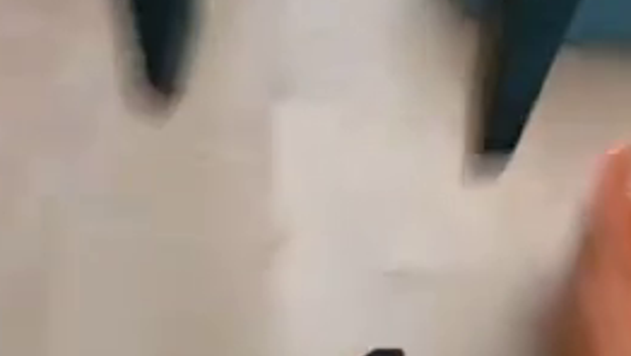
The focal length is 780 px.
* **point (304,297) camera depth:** 30.5 centimeters.
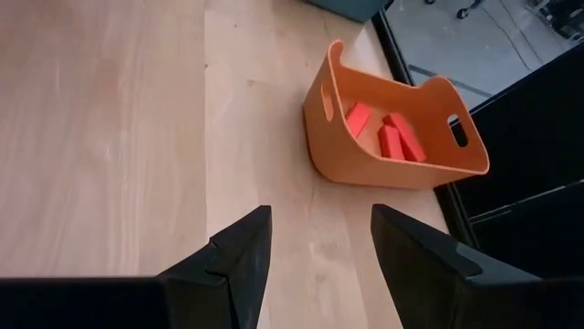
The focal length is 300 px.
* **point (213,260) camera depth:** 6.4 centimeters.
